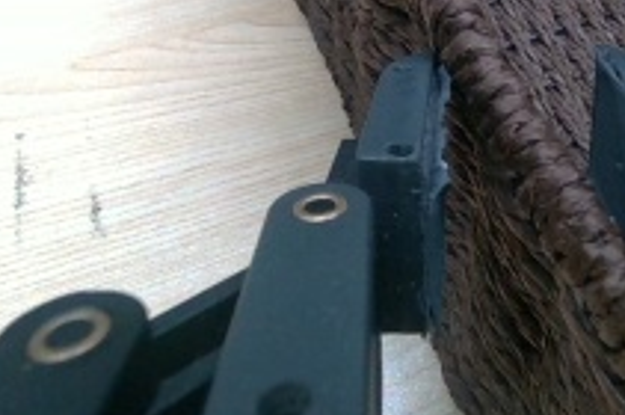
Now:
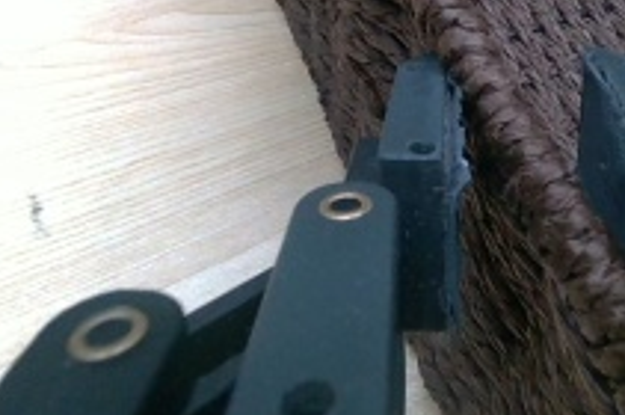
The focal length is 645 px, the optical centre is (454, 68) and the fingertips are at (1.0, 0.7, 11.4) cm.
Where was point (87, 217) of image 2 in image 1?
[141, 221]
